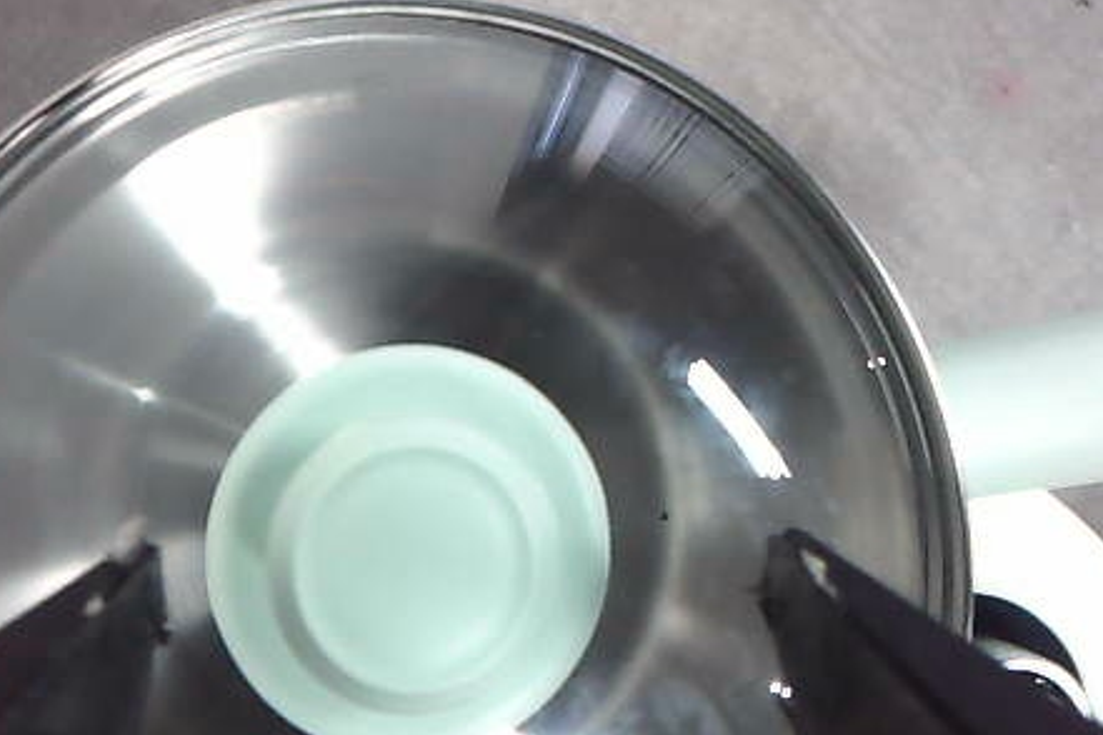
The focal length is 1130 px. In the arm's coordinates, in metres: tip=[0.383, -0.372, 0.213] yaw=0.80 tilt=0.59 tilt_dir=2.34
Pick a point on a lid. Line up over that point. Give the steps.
Lid: pixel (401, 551)
Spot straight below the gripper: (475, 571)
Gap right in the image: about -0.008 m
Gap up in the image: about 0.002 m
Image right, in the arm's axes = (cos(yaw), sin(yaw)) = (cos(0.80), sin(0.80)) = (0.697, 0.717)
Image up, in the arm's axes = (-sin(yaw), cos(yaw)) = (-0.717, 0.697)
Move = gap right * image right + gap up * image up = -0.008 * (0.697, 0.717) + 0.002 * (-0.717, 0.697) = (-0.007, -0.004) m
Target = tip + move = (0.383, -0.372) + (-0.007, -0.004) = (0.376, -0.376) m
Length of the move = sqrt((-0.007)^2 + (-0.004)^2) = 0.008 m
Lined up before moving (within 0.02 m)? 0.008 < 0.02, so yes
